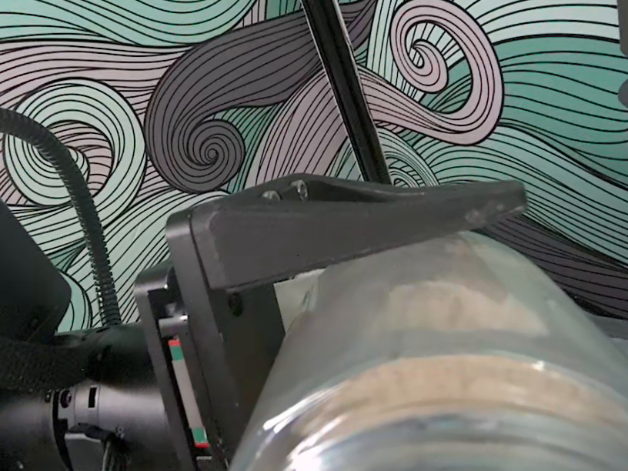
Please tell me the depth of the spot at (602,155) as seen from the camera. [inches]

20.2

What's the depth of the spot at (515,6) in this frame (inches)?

19.6

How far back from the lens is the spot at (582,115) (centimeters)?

50.6

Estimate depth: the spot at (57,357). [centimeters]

16.6

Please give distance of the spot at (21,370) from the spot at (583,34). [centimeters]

48.2

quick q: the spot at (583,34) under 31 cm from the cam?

no

